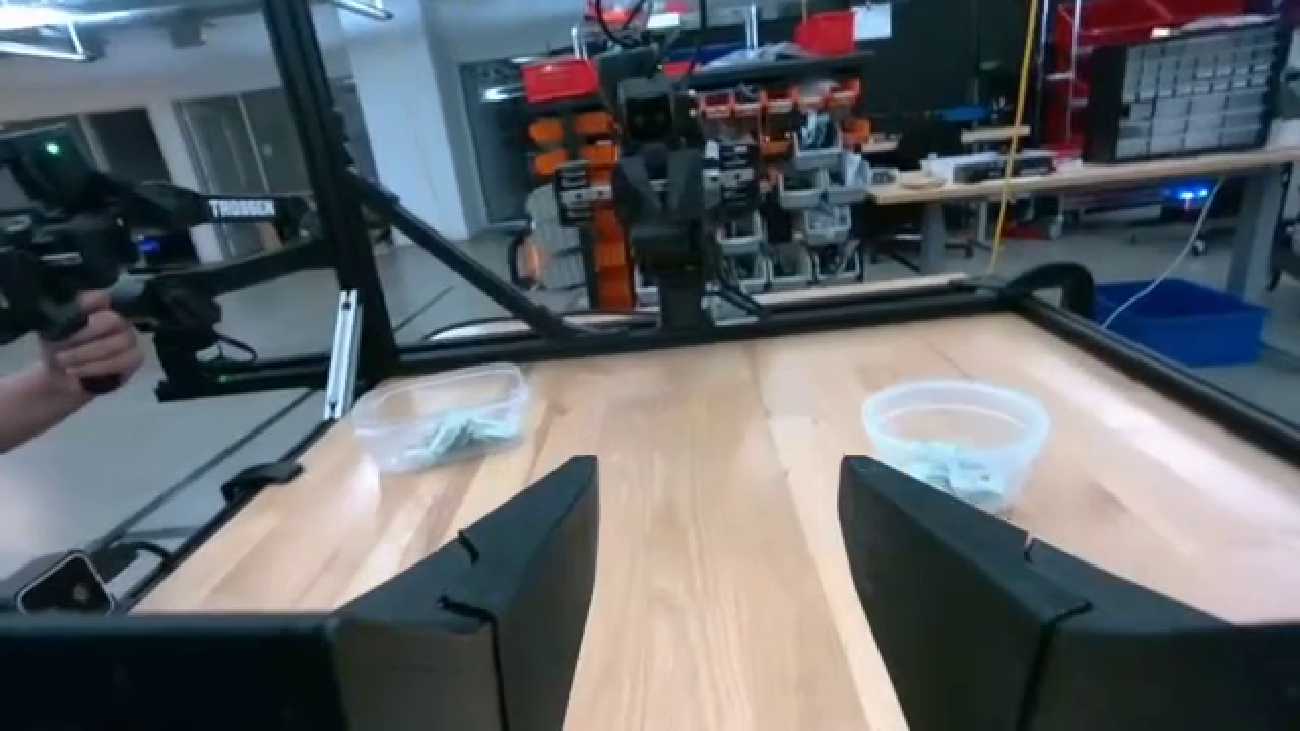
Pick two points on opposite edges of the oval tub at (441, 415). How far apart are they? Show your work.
Physical size ≈ 13.8 cm
Edges: (362, 439), (528, 390)
Apparent size = √((528 - 362)² + (439 - 390)²) = 173 px
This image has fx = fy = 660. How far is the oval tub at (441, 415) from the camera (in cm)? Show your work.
Distance = focal length · physical size / apparent size = 660 · 13.8 / 173 = 52.6 cm
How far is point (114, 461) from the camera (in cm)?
286.3
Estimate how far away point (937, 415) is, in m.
0.434
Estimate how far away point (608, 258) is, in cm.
259.8
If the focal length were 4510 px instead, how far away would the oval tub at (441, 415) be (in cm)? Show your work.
Distance = focal length · physical size / apparent size = 4510 · 13.8 / 173 = 359.8 cm
